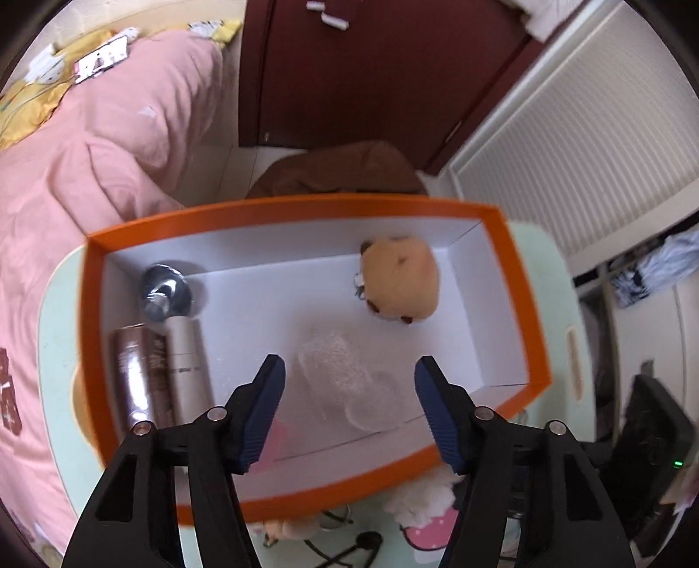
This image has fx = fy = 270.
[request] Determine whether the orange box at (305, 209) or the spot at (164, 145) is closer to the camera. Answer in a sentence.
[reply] That would be the orange box at (305, 209).
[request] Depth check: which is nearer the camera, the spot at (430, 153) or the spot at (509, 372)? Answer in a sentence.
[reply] Pretty sure it's the spot at (509, 372).
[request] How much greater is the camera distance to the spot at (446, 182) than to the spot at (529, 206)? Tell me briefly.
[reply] 0.411 metres more distance.
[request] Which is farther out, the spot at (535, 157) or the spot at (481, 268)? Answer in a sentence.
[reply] The spot at (535, 157) sits farther back.
